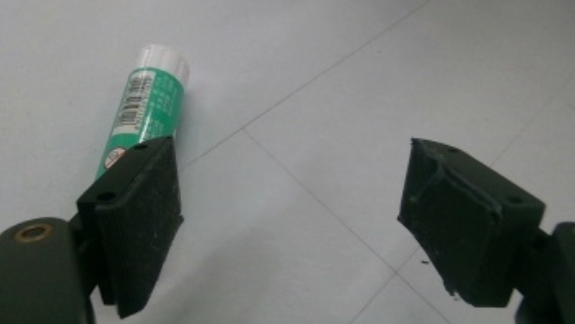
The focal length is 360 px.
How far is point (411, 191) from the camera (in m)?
0.104
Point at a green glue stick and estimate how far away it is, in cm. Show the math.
Position in the image: (148, 114)
Opposite edges: (118, 107), (174, 126)
Apparent size = √((174 - 118)² + (126 - 107)²) = 59 px
True size ≈ 2.3 cm
Depth = focal length × true size / apparent size = 360 × 2.3 / 59 = 14.0 cm
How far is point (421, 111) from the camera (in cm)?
18.0
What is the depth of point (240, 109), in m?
0.174
